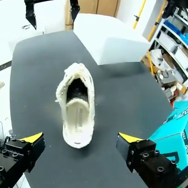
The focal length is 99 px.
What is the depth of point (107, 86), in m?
0.354
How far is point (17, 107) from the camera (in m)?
0.279
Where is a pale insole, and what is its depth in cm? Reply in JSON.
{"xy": [77, 118], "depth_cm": 24.7}
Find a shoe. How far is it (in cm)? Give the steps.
Pixel: (77, 106)
Opposite edges: (60, 105), (94, 105)
Span in pixels = 94 − 60 = 34 px
Physical span ≈ 7.7 cm
Depth = focal length × physical span ÷ span in pixels = 99 × 7.7 ÷ 34 = 22.4 cm
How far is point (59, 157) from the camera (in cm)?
22.6
